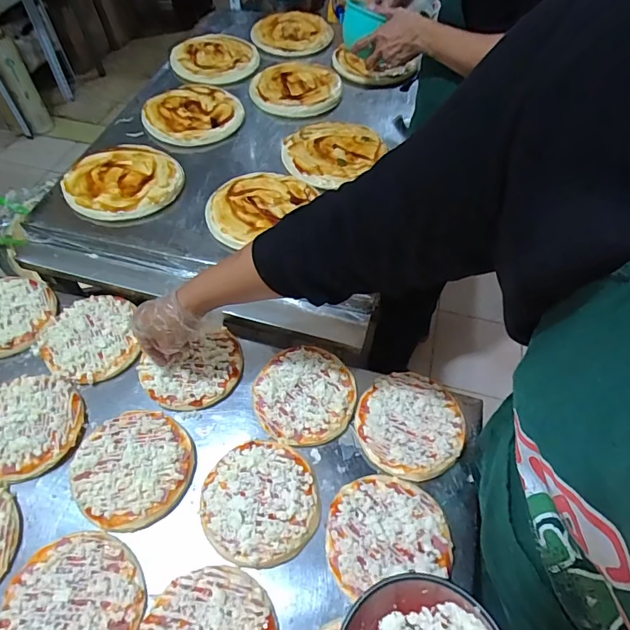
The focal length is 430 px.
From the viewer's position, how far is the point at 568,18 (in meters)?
0.187

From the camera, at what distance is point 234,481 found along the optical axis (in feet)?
1.798

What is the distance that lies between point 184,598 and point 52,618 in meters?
0.141

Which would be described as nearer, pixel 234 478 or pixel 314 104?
pixel 234 478

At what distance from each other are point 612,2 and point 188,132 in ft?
2.687

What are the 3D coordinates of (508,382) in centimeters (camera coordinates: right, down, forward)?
(64.7, 22.4, 144.3)

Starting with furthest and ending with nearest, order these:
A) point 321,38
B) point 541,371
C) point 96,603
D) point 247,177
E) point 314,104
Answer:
point 321,38 > point 314,104 > point 247,177 > point 96,603 > point 541,371

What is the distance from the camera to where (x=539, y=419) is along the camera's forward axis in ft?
0.840

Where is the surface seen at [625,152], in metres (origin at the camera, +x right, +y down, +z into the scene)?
(0.127, -0.066, 0.176)

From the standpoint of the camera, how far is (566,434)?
223 mm

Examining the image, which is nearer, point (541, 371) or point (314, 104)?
point (541, 371)

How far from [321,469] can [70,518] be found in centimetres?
32.5

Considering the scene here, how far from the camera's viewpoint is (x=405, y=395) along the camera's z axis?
24.68 inches

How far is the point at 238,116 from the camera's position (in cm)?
90.9

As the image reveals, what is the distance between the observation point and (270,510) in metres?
0.529

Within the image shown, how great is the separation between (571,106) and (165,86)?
1.045 m

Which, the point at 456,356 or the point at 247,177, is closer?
the point at 247,177

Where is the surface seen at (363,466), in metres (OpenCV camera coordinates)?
(0.066, 0.206, 0.588)

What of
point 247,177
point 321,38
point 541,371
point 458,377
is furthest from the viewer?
point 458,377

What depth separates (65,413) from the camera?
0.602 m

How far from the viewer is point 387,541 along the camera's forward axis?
0.515 metres

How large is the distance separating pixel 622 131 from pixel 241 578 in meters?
0.536

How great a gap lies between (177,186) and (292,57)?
0.550 metres
